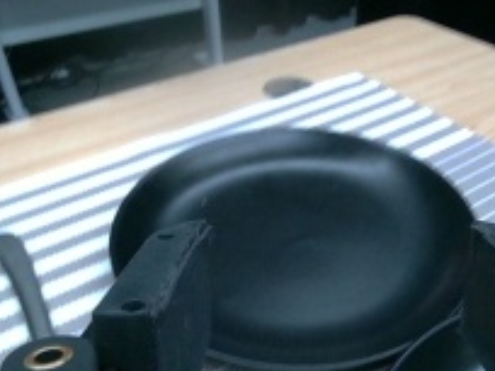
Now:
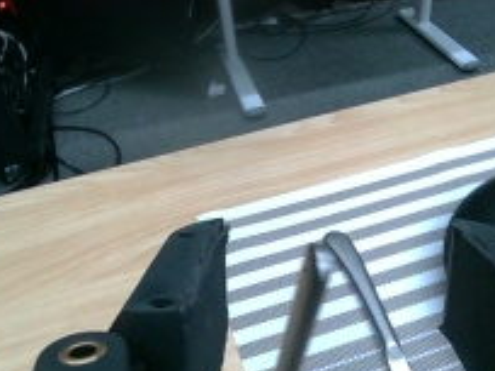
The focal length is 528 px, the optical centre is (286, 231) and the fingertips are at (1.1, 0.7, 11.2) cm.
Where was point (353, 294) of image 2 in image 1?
[12, 298]
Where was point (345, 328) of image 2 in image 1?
out of view
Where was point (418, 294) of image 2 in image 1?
[94, 283]
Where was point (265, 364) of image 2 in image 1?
out of view
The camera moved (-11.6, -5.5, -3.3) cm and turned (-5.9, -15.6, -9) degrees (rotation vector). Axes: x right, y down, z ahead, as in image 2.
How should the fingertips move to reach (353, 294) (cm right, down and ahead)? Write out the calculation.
In image 1: (12, 298)
Lens distortion: small
Without the rotation = (12, 298) rotated by (5.9, 15.6, 9) degrees = (174, 211)
Shift in x = 174 - 353 = -179 px
Pixels from centre = 174 - 286 = -112 px
Depth = (focal length * move right - pixels from centre * move ahead) / shift = (528 * (-11.6) - (-112) * (-3.3)) / (-179) = (-6124.8 - 369.6) / (-179) = -6494.4 / (-179) = 36.3 cm
Right of the camera = (x - centre x) * depth / focal length = (353 - 286) * 36.3 / 528 = 4.6 cm
Down from the camera = (y - centre y) * depth / focal length = (294 - 231) * 36.3 / 528 = 4.3 cm
Offset = (right, down, depth) - fingertips = (4.6, 4.3, 36.3) - (1.1, 0.7, 11.2) = (3.5, 3.6, 25.1) cm
If I closed now, would that point be between the fingertips? no
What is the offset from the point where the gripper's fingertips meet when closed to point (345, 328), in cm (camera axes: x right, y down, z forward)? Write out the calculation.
In image 1: out of view, so can't triangulate
Depth: about 34.1 cm
Right of the camera = (x - centre x) * depth / focal length = (345 - 286) * 34.1 / 528 = 3.8 cm
Down from the camera = (y - centre y) * depth / focal length = (328 - 231) * 34.1 / 528 = 6.3 cm
Offset = (right, down, depth) - fingertips = (3.8, 6.3, 34.1) - (1.1, 0.7, 11.2) = (2.7, 5.6, 22.9) cm
If I closed now, would that point be between the fingertips? no
